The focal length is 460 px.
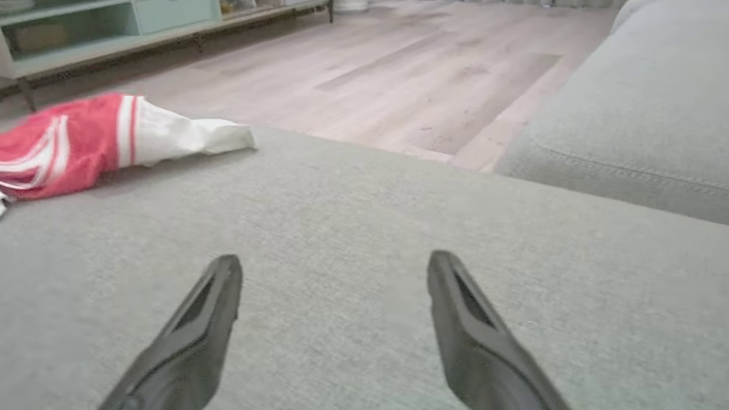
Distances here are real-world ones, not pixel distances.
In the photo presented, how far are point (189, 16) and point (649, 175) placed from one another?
6.963 feet

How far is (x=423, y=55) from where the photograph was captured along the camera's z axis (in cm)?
220.0

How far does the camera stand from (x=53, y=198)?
0.338 meters

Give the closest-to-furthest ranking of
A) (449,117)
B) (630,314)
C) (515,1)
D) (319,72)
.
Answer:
(630,314) → (449,117) → (319,72) → (515,1)

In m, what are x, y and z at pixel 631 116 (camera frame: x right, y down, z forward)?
(0.284, -0.093, 0.518)

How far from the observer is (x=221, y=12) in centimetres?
239.5

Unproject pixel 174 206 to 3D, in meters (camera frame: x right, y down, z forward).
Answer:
(-0.134, 0.001, 0.317)

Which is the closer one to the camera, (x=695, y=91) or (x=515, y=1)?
(x=695, y=91)

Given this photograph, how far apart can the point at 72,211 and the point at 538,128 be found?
0.481 metres

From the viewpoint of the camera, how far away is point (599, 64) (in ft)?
2.400

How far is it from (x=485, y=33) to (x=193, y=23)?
1483 mm

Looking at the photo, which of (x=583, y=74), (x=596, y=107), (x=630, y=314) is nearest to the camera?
(x=630, y=314)

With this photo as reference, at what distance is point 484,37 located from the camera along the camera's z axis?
246.2 cm

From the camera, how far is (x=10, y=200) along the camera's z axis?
0.335m

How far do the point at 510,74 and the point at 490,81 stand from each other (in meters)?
0.115

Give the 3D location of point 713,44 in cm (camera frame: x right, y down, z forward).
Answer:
(52.2, -24.0, 73.2)

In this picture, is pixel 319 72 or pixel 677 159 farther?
pixel 319 72

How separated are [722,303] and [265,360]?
217mm

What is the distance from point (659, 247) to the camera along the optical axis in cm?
27.4

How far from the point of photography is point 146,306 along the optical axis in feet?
0.746

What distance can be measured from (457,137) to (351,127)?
1.065ft

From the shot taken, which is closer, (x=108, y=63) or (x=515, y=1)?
(x=108, y=63)

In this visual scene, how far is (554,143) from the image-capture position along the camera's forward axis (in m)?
0.517
